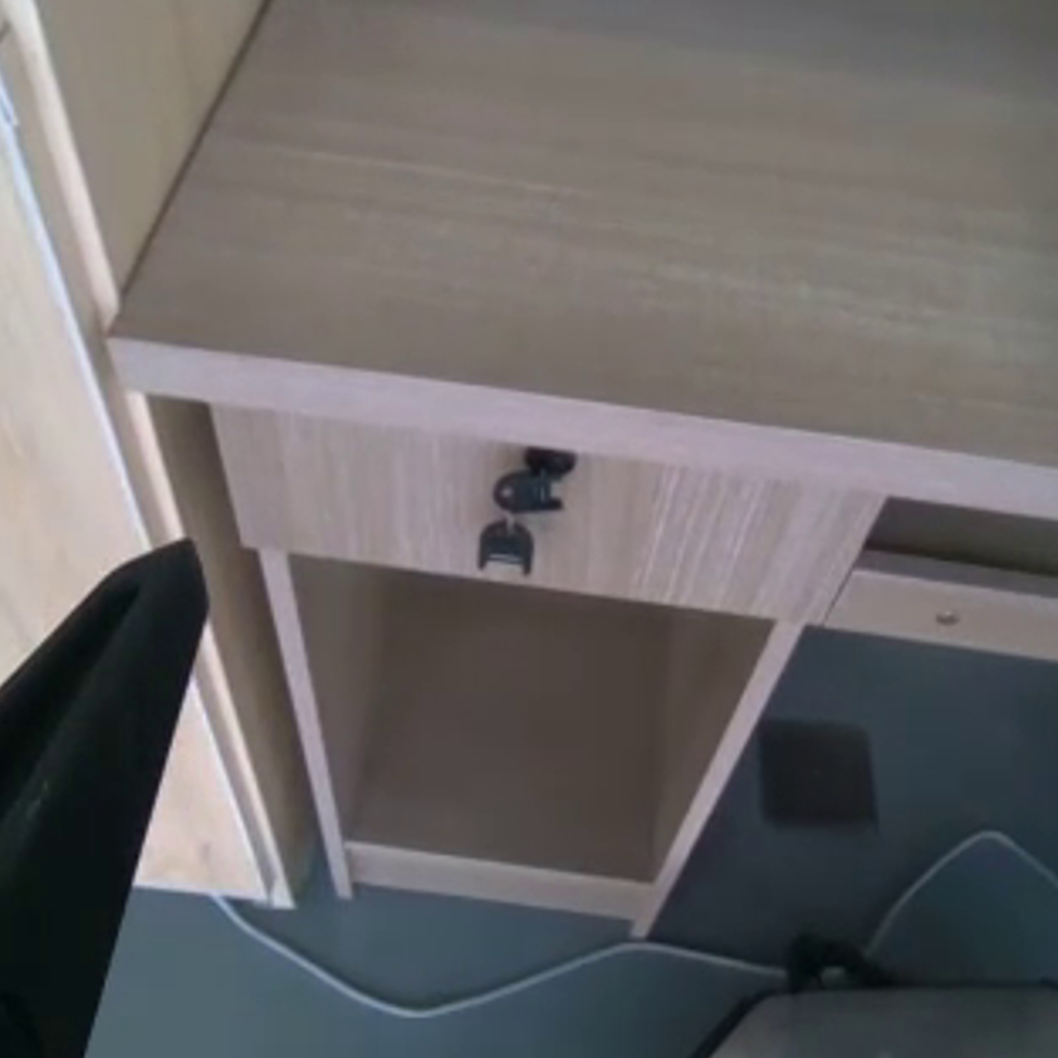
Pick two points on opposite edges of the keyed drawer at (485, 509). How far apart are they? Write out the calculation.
Actual size ≈ 28.7 cm
Edge pixels: (229, 474), (849, 559)
Apparent size = √((849 − 229)² + (559 − 474)²) = 626 px
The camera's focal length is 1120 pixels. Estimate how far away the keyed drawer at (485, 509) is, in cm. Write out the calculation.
Depth = focal length × actual size ÷ apparent size = 1120 × 28.7 ÷ 626 = 51.3 cm
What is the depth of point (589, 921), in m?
1.040
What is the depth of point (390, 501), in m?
0.512
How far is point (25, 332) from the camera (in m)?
0.440
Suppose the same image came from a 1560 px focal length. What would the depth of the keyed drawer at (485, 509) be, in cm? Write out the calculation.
Depth = focal length × actual size ÷ apparent size = 1560 × 28.7 ÷ 626 = 71.5 cm
